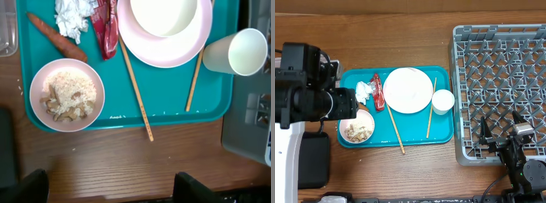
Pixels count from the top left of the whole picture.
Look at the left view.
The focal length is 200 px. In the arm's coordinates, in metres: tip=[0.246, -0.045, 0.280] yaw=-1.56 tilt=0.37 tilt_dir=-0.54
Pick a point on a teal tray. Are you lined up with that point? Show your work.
Teal tray: pixel (172, 115)
Going straight down, the gripper lands at: (81, 107)
Offset right in the picture ≈ 0.187 m
Offset up in the picture ≈ -0.022 m
Picture right, in the arm's axes = (cos(yaw), sin(yaw)) = (cos(-1.56), sin(-1.56)) = (0.011, -1.000)
Picture up, in the arm's axes = (-sin(yaw), cos(yaw)) = (1.000, 0.011)
Move = offset right * picture right + offset up * picture up = 0.187 * (0.011, -1.000) + (-0.022) * (1.000, 0.011) = (-0.020, -0.187) m
Goal = tip + move = (0.246, -0.045) + (-0.020, -0.187) = (0.226, -0.232) m
Distance to move = sqrt((-0.020)^2 + (-0.187)^2) = 0.188 m
Lined up (within 0.02 m)? 0.188 >= 0.02, so no
